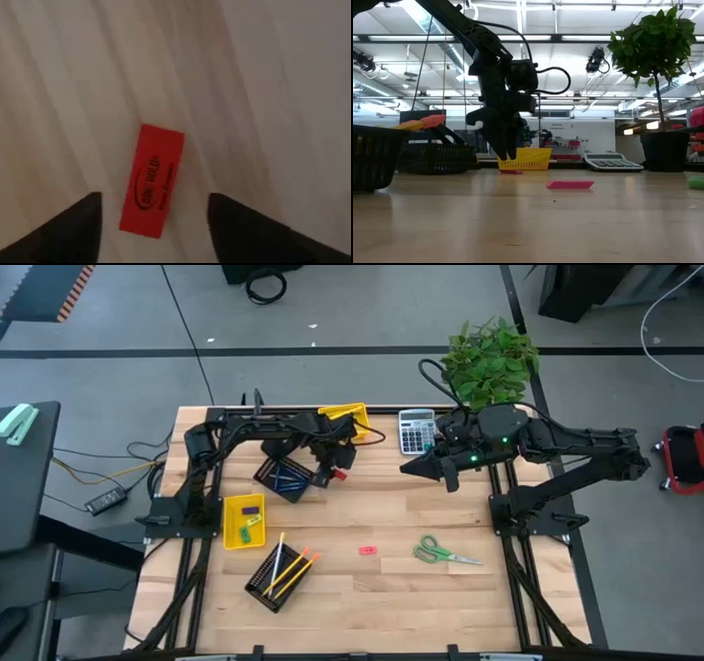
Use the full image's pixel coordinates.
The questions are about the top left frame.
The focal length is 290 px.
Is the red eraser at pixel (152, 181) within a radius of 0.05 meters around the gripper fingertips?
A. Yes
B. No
A

